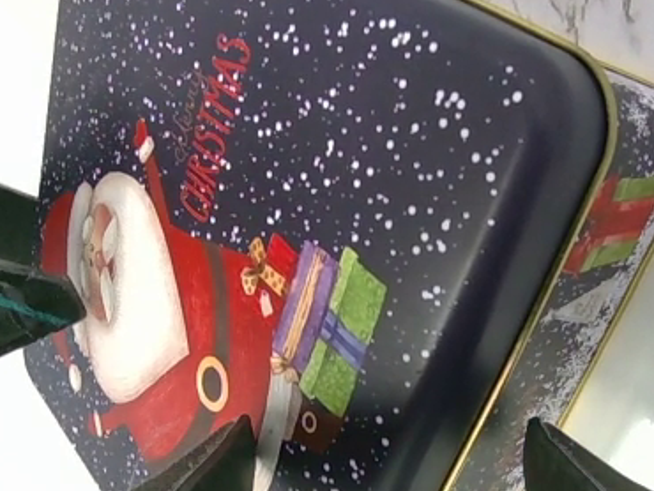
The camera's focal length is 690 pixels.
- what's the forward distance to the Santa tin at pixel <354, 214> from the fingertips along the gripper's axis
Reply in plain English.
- For the fingertips to be even with the Santa tin at pixel <354, 214>, the arm must advance 17 millimeters.
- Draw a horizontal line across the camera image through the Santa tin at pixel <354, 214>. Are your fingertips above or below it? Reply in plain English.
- In the camera image, the fingertips are below the Santa tin at pixel <354, 214>.
